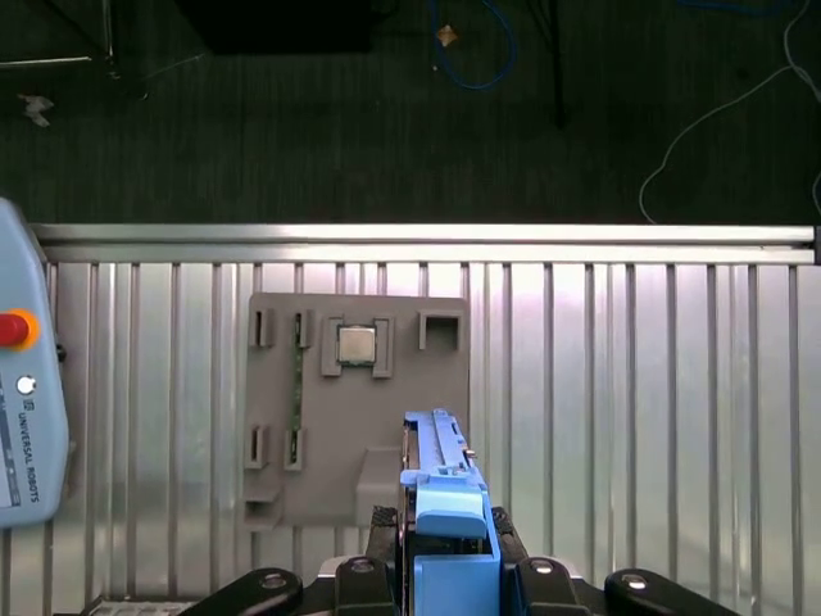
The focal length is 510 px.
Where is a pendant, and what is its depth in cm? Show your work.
Pixel: (19, 398)
Edge pixels: (34, 240), (34, 522)
Size in pixels = 522 - 240 = 282 px
True size ≈ 25.1 cm
Depth = focal length × true size / size in pixels = 510 × 25.1 / 282 = 45.4 cm
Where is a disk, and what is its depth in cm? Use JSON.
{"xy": [441, 494], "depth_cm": 12.9}
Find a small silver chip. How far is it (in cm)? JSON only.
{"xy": [357, 344], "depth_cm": 46.3}
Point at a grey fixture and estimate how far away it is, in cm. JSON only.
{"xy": [357, 425], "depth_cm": 47.4}
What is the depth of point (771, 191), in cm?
131.5
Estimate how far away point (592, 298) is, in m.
0.487
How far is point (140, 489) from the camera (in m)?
0.478
